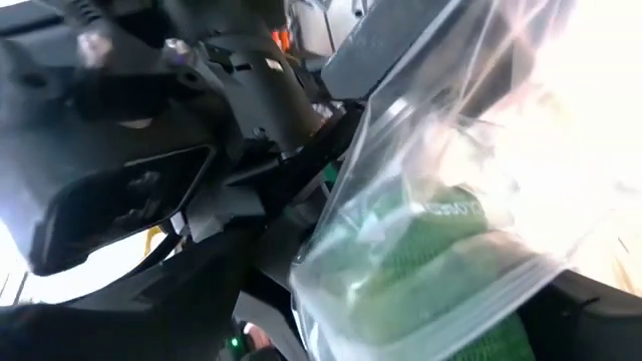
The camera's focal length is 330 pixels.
distance gripper fingertips→the wrapper near <377, 271>? Round it.
4 cm.
